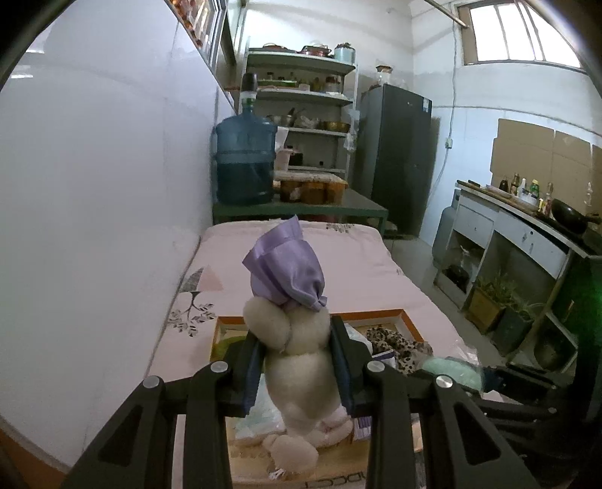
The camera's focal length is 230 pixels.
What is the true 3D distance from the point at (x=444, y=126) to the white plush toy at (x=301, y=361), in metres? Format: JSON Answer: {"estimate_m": 2.468}
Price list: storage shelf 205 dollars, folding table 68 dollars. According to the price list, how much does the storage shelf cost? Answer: 205 dollars
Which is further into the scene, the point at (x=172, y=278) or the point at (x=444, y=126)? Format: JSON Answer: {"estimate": "point at (x=444, y=126)"}
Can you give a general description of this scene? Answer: This looks like a kitchen with white walls, metal shelves full of cookware and a counter on the right. In front, black gripper fingers are around a pale plush toy, above a table with a pink patterned cover. Behind the table are a water jug and a tall dark cabinet or fridge.
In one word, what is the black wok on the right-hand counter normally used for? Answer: Cooking
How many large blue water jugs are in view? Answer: Just one
